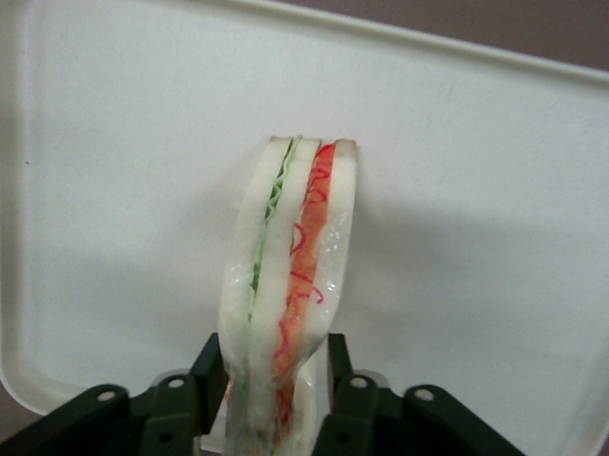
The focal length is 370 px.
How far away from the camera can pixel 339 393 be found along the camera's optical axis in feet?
0.36

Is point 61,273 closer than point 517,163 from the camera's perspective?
No

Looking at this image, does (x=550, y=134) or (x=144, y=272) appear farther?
(x=144, y=272)

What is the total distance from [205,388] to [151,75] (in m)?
0.16

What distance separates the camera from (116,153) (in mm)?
208

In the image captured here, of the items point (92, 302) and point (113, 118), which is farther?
point (92, 302)

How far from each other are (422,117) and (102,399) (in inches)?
7.25

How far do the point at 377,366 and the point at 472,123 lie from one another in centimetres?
15.3

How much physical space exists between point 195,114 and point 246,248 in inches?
3.81

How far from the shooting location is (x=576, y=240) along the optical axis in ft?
0.68

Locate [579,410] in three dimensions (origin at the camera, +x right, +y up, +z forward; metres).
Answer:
(0.173, -0.113, 0.234)

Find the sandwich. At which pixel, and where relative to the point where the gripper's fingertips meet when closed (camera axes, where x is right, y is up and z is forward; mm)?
(285, 294), offset (4, 29, -25)

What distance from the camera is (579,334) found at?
220 millimetres

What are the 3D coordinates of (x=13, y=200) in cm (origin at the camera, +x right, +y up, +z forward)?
(-17.3, 1.9, 21.7)

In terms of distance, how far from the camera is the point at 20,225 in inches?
8.70

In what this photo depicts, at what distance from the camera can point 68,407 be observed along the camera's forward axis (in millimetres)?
103

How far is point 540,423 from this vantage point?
238mm

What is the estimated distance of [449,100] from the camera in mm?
191

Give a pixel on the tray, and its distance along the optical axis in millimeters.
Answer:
(495, 190), 201 millimeters
